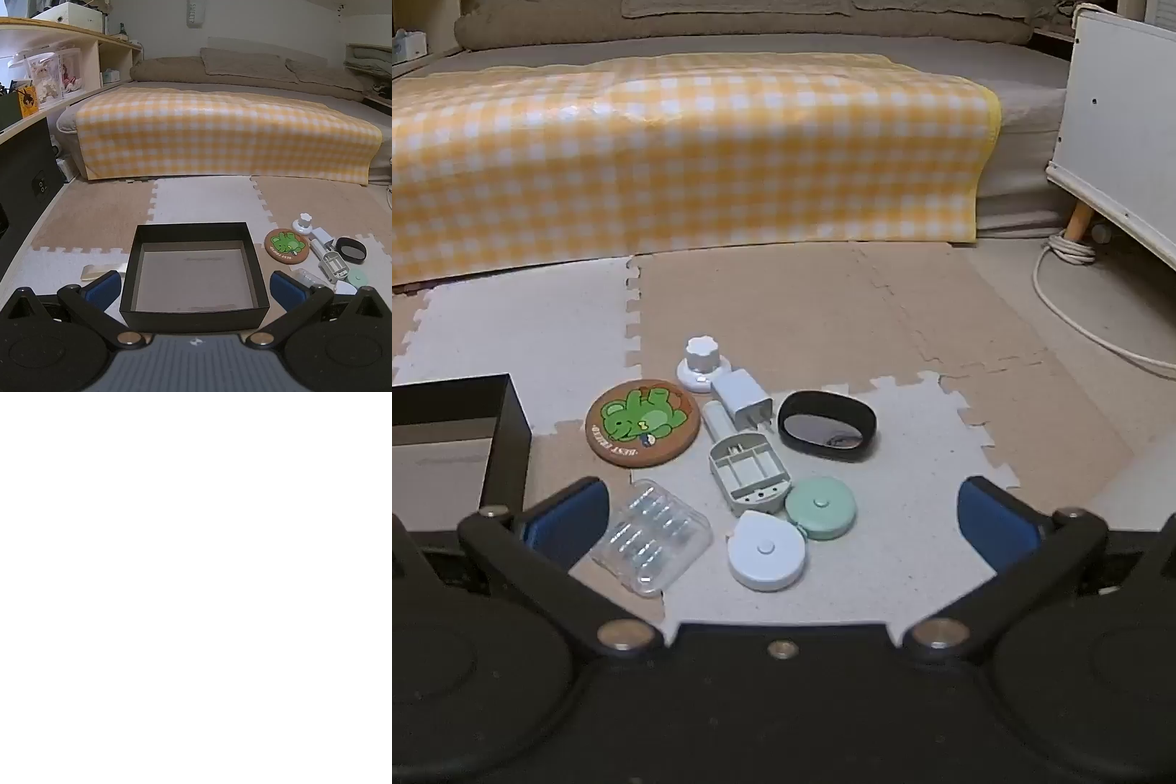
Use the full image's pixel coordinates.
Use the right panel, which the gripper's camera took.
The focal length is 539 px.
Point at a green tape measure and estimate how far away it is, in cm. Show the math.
Position in the image: (821, 507)
Edges: (785, 508), (857, 508)
Size in pixels = 857 - 785 = 72 px
Actual size ≈ 5.2 cm
Distance = focal length * actual size / size in pixels = 539 * 5.2 / 72 = 38.9 cm
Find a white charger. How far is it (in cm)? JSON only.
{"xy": [744, 400], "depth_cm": 44.2}
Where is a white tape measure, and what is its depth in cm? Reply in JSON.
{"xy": [767, 550], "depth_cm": 33.5}
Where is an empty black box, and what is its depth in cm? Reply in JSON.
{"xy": [510, 425], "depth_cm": 36.6}
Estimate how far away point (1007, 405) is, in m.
0.478
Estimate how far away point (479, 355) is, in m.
0.511
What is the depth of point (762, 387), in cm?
49.0
